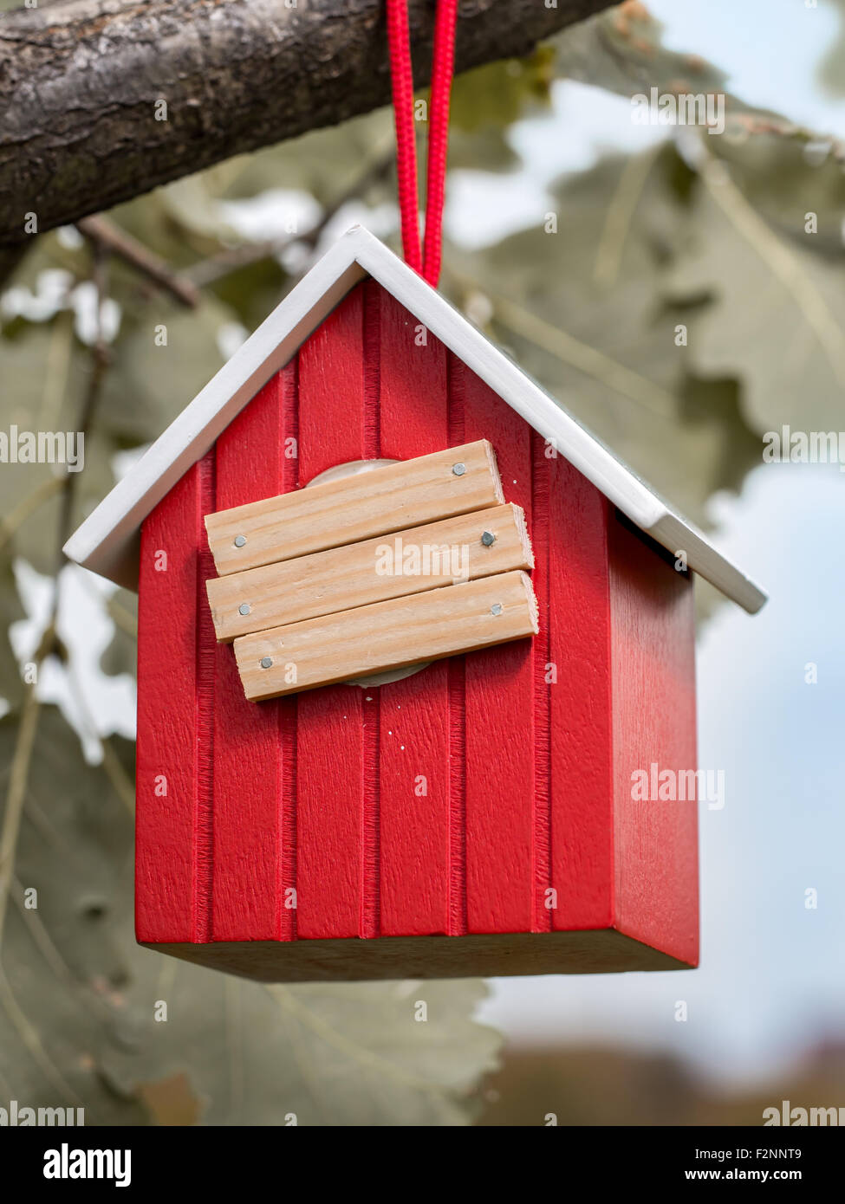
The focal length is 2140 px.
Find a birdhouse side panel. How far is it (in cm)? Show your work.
Position in the image: (653, 747)
Endpoints: (646, 539), (665, 950)
Span in the image = sqrt((665 - 646)^2 + (950 - 539)^2) = 411 px
Actual span: about 7.9 cm
Distance = focal length * actual span / span in the image = 2140 * 7.9 / 411 = 41.1 cm
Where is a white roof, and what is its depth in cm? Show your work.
Position in the image: (450, 327)
Endpoints: (185, 410), (763, 592)
Span in the image = sqrt((763 - 185)^2 + (592 - 410)^2) = 606 px
Actual span: about 11.6 cm
Distance = focal length * actual span / span in the image = 2140 * 11.6 / 606 = 41.0 cm
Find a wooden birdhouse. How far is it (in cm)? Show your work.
Position in the image: (404, 679)
Endpoints: (302, 281), (488, 974)
Span in the image = sqrt((488 - 302)^2 + (974 - 281)^2) = 718 px
Actual span: about 13.3 cm
Distance = focal length * actual span / span in the image = 2140 * 13.3 / 718 = 39.6 cm
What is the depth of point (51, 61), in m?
0.44
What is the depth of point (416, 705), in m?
0.39
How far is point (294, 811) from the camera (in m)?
0.40
